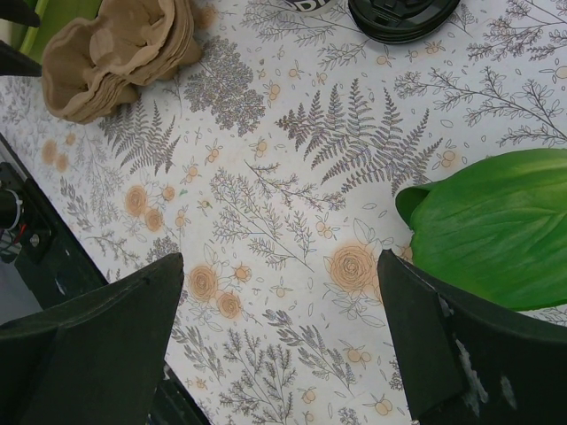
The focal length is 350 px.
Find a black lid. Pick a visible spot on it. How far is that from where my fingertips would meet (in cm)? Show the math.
Where the fingertips would meet: pixel (280, 261), depth: about 14.9 cm
Black lid: pixel (388, 21), depth: about 28.5 cm
Ahead = object depth - fingertip depth = 28.5 - 14.9 = 13.6 cm
Right of the fingertips: about 8.8 cm
Down from the fingertips: about -18.0 cm
Distance = sqrt(ahead^2 + right^2 + down^2) = sqrt(13.6^2 + 8.8^2 + (-18.0)^2) = 24.2 cm
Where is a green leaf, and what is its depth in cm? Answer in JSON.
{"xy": [489, 226], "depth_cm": 20.8}
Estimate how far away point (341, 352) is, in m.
0.314
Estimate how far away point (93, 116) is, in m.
0.412
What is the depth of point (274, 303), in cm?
34.7
